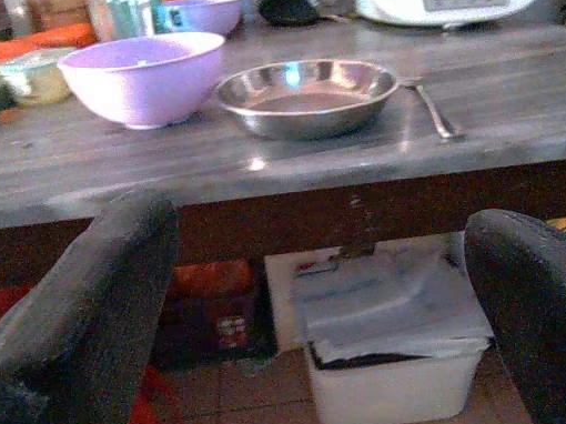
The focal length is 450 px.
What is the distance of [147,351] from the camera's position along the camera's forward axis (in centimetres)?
8.4

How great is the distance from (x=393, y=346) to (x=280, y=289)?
0.258 metres

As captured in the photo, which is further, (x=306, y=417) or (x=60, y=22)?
(x=306, y=417)

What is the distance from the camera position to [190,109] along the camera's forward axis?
39.1cm

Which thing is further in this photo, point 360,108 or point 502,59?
point 502,59

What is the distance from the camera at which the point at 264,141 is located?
351 millimetres

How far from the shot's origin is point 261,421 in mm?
928

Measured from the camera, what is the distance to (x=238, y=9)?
720 mm

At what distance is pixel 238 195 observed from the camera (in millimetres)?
312

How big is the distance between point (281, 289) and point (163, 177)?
0.637 meters

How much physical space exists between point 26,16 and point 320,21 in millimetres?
515

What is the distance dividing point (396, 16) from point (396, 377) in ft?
2.008

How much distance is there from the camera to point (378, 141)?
33.6 centimetres

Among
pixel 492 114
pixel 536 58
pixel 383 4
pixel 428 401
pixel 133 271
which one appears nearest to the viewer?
pixel 133 271

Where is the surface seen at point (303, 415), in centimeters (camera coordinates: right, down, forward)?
(4.3, 41.3, 93.2)

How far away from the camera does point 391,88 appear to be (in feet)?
1.197

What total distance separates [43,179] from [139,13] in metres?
0.305

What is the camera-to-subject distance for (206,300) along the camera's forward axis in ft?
3.232

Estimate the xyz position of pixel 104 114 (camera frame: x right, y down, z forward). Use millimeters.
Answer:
(-150, -82, 379)

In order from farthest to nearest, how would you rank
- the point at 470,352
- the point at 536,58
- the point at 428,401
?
the point at 428,401 → the point at 470,352 → the point at 536,58

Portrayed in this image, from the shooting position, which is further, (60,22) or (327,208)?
(60,22)

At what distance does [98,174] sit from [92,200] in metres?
0.032

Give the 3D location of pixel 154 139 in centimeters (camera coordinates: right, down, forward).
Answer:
(-10.7, -6.1, 37.9)
